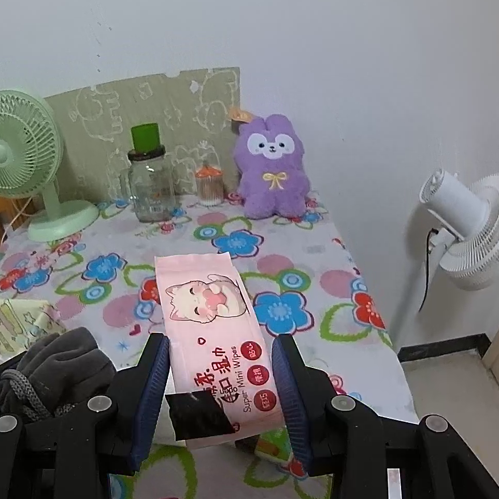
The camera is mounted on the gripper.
<question>closer to camera: the green fan seen at (x=14, y=148) or the purple plush toy seen at (x=267, y=148)?</question>
<answer>The green fan</answer>
<question>Please tell me whether the white floor fan seen at (x=486, y=218) or the pink packet seen at (x=218, y=350) is farther from the camera.</question>
<answer>The white floor fan</answer>
<question>Ignore everything else; how wide is the purple plush toy seen at (x=267, y=148)?</question>
<answer>About 0.120 meters</answer>
